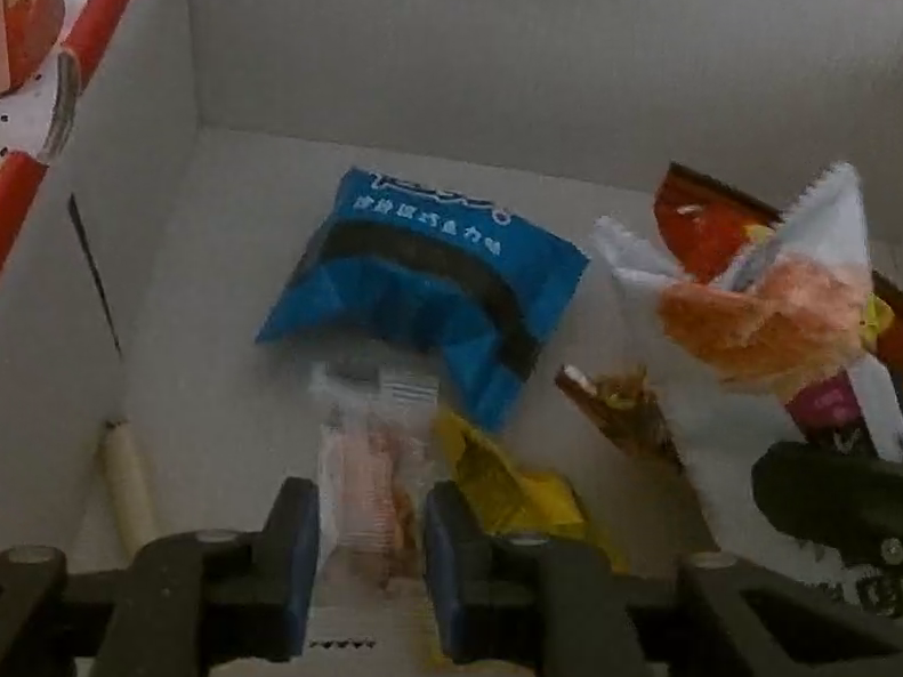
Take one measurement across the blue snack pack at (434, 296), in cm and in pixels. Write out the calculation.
Actual size ~ 7.1 cm
Edges: (305, 247), (549, 340)
Apparent size = sqrt((549 - 305)**2 + (340 - 247)**2) = 261 px
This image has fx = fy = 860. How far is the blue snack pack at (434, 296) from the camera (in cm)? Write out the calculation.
Depth = focal length * actual size / apparent size = 860 * 7.1 / 261 = 23.4 cm
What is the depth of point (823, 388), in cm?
14.7
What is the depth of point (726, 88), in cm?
24.6
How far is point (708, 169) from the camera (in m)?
0.272
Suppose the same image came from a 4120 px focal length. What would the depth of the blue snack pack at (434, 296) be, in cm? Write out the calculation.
Depth = focal length * actual size / apparent size = 4120 * 7.1 / 261 = 112.1 cm
